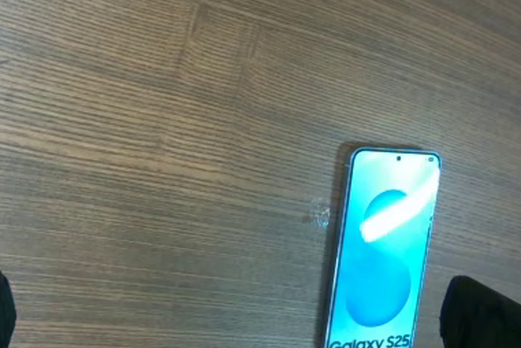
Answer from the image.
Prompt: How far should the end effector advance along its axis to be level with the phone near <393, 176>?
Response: Estimated 6.9 inches.

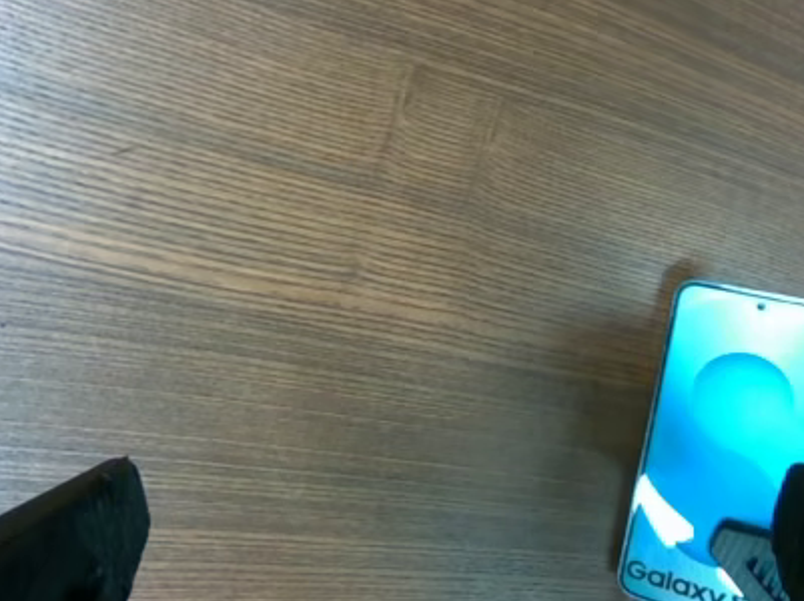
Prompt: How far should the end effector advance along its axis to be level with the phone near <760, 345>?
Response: Estimated 6.6 inches.

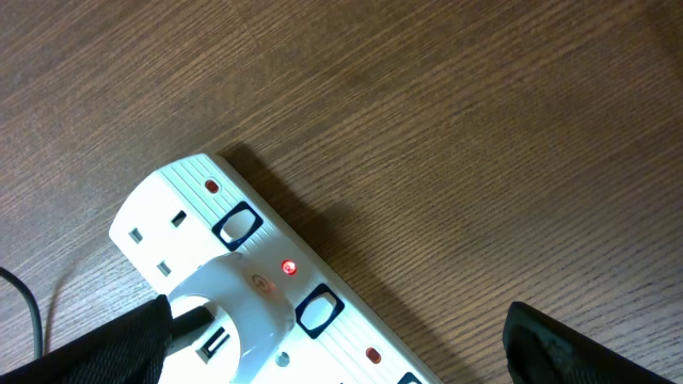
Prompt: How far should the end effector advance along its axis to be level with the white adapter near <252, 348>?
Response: Estimated 0.6 inches.

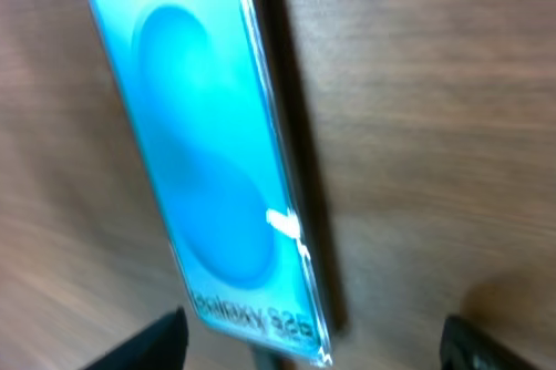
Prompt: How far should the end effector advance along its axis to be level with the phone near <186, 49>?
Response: Estimated 1.6 inches.

